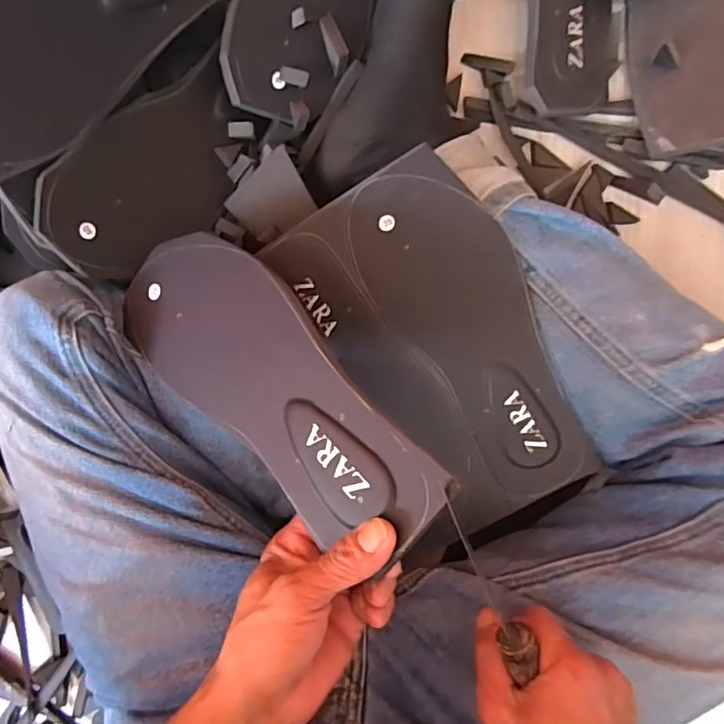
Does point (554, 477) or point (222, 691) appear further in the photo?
point (554, 477)

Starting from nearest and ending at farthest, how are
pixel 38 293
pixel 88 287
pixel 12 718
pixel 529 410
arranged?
1. pixel 38 293
2. pixel 88 287
3. pixel 529 410
4. pixel 12 718

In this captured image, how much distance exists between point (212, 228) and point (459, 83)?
24.3cm

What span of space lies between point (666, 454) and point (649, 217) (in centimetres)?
22.6

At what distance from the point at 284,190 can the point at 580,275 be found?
22.1 cm

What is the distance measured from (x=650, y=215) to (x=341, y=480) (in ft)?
1.27

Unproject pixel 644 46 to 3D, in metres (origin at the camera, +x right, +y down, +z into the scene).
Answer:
(0.223, -0.254, 0.481)

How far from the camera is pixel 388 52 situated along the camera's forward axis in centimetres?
41.4

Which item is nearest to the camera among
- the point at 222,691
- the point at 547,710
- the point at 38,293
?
the point at 222,691

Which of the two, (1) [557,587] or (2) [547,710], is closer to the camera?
(2) [547,710]

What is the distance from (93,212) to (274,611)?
27.9cm

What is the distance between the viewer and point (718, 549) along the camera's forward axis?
349 millimetres

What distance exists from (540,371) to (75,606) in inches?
14.36

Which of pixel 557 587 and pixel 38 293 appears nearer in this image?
pixel 38 293

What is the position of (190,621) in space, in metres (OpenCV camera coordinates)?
(-0.119, 0.180, 0.350)

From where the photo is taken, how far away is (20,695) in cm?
44.6

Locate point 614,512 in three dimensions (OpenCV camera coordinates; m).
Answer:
(0.166, 0.103, 0.384)

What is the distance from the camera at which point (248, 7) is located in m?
0.38

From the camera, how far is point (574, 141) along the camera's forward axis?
1.604 ft

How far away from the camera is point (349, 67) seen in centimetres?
42.2

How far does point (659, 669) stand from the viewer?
34.5 centimetres

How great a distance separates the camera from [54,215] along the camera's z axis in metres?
0.33

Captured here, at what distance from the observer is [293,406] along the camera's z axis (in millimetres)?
302
